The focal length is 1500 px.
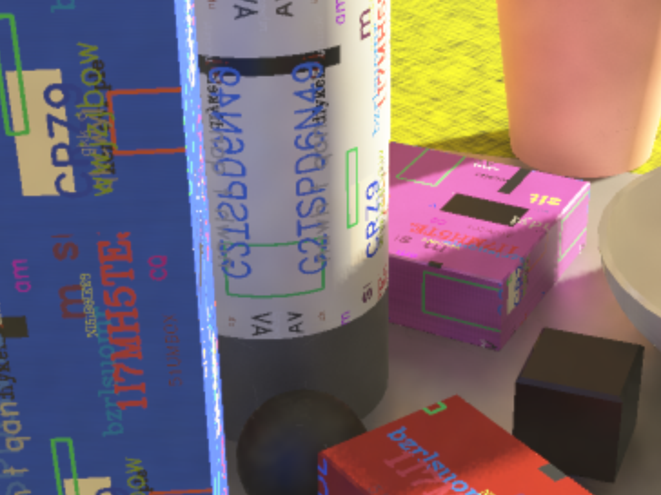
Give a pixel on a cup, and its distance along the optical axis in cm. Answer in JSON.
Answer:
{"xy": [591, 28], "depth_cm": 59.3}

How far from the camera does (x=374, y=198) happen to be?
45.3cm

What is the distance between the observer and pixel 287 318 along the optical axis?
0.451 meters

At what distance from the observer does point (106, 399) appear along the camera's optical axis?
0.282 metres

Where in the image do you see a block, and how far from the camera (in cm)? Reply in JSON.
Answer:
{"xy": [578, 401], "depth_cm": 44.3}

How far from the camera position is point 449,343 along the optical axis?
0.524m

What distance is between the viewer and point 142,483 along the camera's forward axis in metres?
0.293

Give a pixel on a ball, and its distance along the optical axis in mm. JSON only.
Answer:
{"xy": [291, 452], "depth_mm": 416}

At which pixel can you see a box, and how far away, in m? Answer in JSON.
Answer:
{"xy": [476, 242], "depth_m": 0.529}

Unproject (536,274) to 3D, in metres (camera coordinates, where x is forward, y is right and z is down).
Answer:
(0.535, 0.074, 0.010)

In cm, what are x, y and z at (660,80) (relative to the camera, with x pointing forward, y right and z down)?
(62.0, 13.5, -6.8)

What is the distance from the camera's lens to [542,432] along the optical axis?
453 millimetres

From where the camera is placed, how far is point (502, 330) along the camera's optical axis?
515 mm

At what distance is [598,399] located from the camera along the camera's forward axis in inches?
17.32
